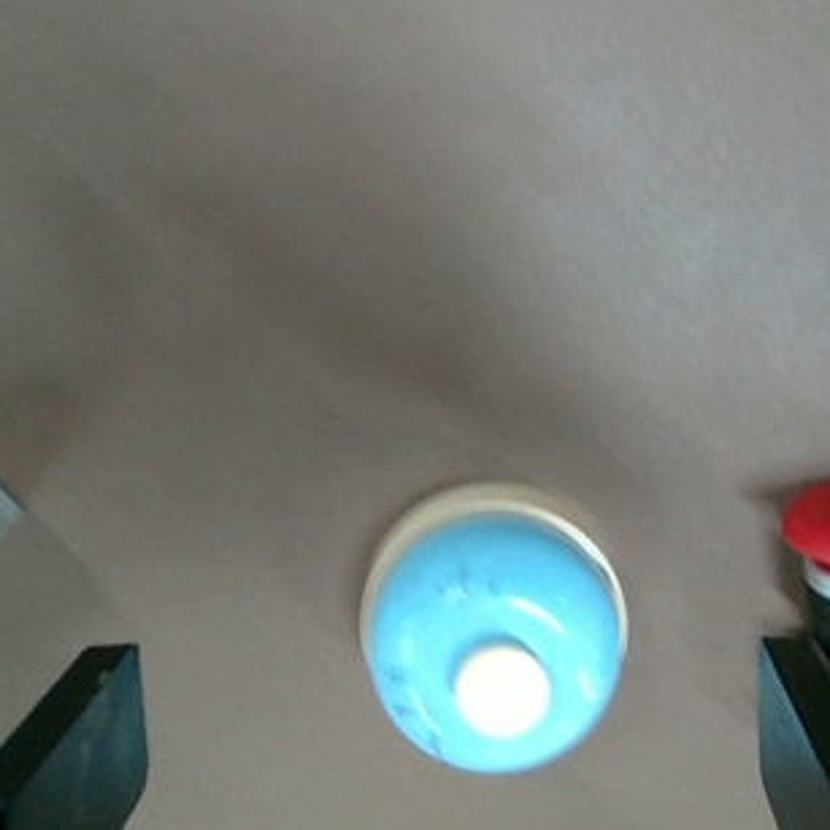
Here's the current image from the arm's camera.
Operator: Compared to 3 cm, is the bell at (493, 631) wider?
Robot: Yes
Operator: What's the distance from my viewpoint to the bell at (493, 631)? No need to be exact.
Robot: That's 0.23 m.
